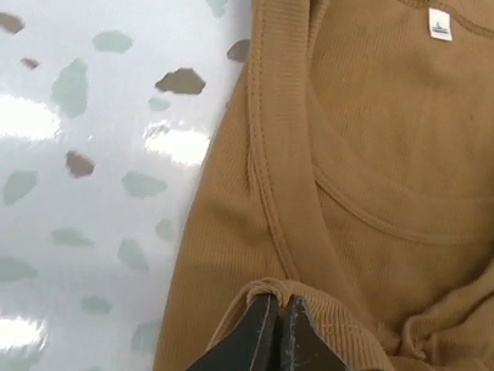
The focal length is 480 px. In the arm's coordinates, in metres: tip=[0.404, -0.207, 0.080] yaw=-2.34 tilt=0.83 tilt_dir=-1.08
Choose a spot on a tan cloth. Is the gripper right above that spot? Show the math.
Tan cloth: at (395, 170)
Where the gripper would land: (243, 274)
Error right in the picture ≈ 0.075 m
Error up in the picture ≈ 0.046 m
Picture right, in the arm's axes = (cos(yaw), sin(yaw)) = (cos(-2.34), sin(-2.34)) = (-0.696, -0.718)
Picture up, in the arm's axes = (-sin(yaw), cos(yaw)) = (0.718, -0.696)
Move = error right · picture right + error up · picture up = 0.075 · (-0.696, -0.718) + 0.046 · (0.718, -0.696) = (-0.019, -0.086) m
Goal = tip + move = (0.404, -0.207) + (-0.019, -0.086) = (0.385, -0.293) m
Distance to move = √((-0.019)² + (-0.086)²) = 0.088 m
Lined up (within 0.02 m)? 0.088 ≥ 0.02, so no
